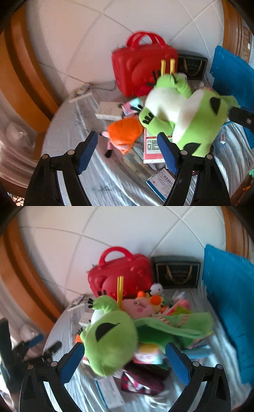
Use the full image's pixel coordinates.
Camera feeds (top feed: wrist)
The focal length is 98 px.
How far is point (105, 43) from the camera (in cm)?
42.9
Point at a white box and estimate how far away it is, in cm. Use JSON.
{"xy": [109, 111], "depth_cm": 35.0}
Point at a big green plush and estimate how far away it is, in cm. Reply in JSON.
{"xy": [182, 114], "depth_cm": 13.2}
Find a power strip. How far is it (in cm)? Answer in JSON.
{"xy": [81, 93], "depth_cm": 48.3}
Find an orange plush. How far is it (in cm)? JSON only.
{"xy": [125, 134], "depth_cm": 23.3}
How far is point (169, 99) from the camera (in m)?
0.162
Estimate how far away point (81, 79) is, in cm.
54.5
